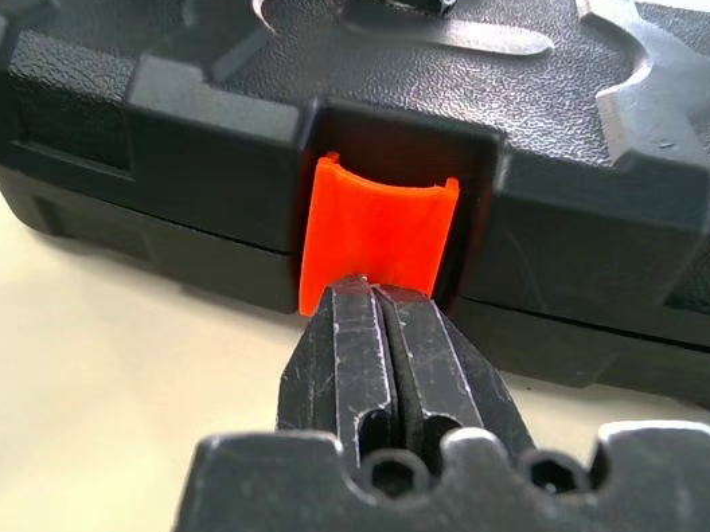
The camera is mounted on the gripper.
What distance is the small orange latch at pixel (378, 235) from the camera at? (in metres)
Approximately 0.103 meters.
Estimate depth: pixel (36, 257). (in metres)
The depth is 0.136 meters.
What depth would a depth sensor at the camera report for pixel (203, 108)? (in metres)
0.102 meters, roughly.
Quick sanity check: pixel (632, 55) more than 0.3 meters out from the camera?
No.
Pixel (92, 457) — depth? (in metres)
I'd say 0.101 meters.
Quick one: depth of pixel (681, 374)? (in metres)
About 0.120 meters.
depth of pixel (152, 417)
(in metres)
Depth: 0.110 meters.
